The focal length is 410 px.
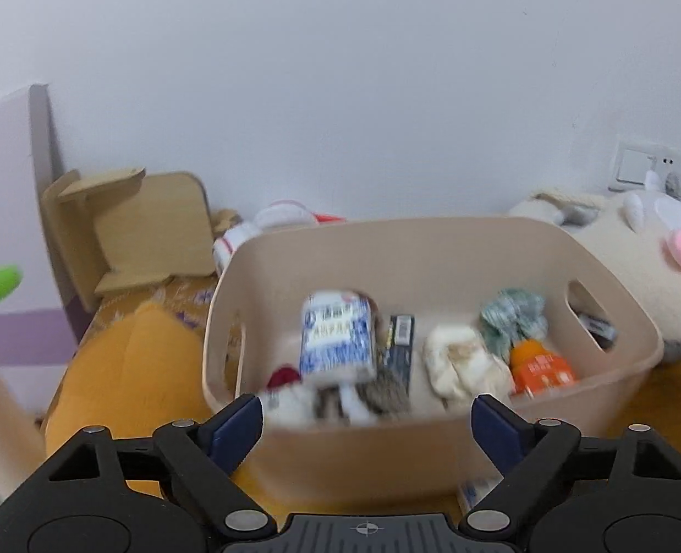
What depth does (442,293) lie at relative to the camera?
38.6cm

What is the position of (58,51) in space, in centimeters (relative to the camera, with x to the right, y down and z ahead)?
(-36.0, -28.9, 36.8)

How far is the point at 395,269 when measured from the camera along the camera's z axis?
0.37m

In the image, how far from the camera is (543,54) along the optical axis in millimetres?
418

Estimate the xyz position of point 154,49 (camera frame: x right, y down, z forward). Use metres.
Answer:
(-0.221, -0.267, 0.394)

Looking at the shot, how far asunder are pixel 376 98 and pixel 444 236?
0.20 metres

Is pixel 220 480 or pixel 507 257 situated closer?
pixel 220 480

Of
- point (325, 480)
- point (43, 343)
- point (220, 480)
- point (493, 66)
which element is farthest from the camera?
point (43, 343)

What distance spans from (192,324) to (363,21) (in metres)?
0.39

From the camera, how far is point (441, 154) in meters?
0.49

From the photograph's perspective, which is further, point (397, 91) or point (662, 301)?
point (397, 91)

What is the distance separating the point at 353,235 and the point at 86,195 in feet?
1.06

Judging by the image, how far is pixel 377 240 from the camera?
14.06 inches

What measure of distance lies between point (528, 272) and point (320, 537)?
0.37 m

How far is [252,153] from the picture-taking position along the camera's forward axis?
47.8 centimetres

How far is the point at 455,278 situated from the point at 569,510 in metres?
0.33

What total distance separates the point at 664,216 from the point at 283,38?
0.45 meters

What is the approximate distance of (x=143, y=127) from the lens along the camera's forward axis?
445 mm

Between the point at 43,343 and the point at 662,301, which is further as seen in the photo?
the point at 43,343

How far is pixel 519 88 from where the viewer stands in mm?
443

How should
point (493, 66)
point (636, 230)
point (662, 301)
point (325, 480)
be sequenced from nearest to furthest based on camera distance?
1. point (325, 480)
2. point (662, 301)
3. point (636, 230)
4. point (493, 66)

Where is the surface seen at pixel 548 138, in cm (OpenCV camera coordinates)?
(27.5, -19.0, 47.9)

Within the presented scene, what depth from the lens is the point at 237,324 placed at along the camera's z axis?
1.011 ft
